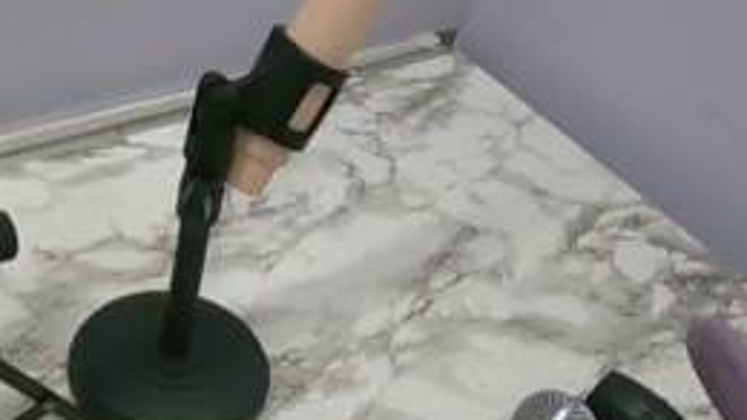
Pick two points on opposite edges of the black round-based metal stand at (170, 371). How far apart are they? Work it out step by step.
Actual size ~ 10.9 cm
Edges: (70, 371), (268, 371)
Size in the image = 268 - 70 = 198 px
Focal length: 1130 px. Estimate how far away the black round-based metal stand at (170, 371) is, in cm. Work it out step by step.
Depth = focal length * actual size / size in the image = 1130 * 10.9 / 198 = 62.2 cm
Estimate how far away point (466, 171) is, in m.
0.873
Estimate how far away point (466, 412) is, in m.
0.691
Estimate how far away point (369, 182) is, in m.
0.828
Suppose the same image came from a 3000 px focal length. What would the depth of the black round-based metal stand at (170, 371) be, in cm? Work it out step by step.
Depth = focal length * actual size / size in the image = 3000 * 10.9 / 198 = 165.2 cm
